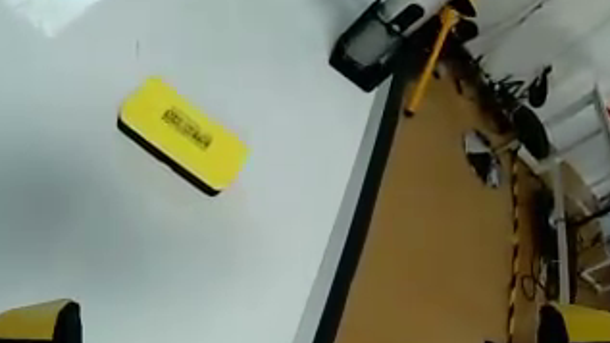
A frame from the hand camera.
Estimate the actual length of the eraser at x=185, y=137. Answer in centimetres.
Best guess, 11.2 cm.
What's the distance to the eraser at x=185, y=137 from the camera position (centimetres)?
It's about 31.8 cm away.
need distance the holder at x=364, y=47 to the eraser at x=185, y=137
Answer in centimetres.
I'd say 26.1 cm.
